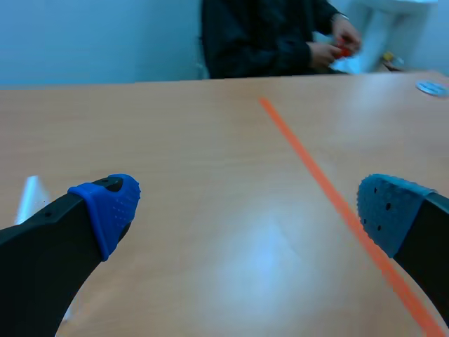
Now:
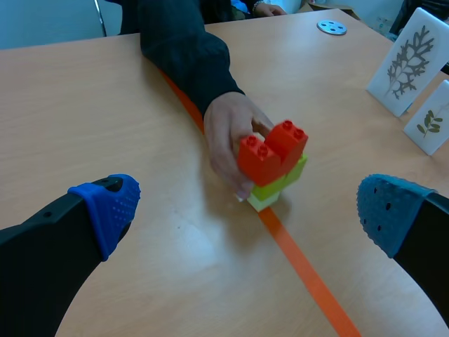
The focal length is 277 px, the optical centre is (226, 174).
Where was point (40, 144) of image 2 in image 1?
[165, 165]
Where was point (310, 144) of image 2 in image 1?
hidden
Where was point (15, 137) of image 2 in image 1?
[145, 156]
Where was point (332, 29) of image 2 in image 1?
[433, 90]
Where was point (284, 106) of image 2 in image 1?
[389, 159]
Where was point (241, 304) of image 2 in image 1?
out of view
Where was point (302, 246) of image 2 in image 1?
[428, 308]
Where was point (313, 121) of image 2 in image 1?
[422, 177]
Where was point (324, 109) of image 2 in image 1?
[432, 167]
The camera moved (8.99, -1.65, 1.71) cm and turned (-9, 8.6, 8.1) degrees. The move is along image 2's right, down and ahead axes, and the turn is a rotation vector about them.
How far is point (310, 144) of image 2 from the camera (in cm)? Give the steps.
In image 1: hidden, so can't triangulate
Depth by eye ≈ 39.8 cm
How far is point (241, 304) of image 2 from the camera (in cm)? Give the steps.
In image 1: out of view, so can't triangulate
Depth by eye ≈ 26.2 cm
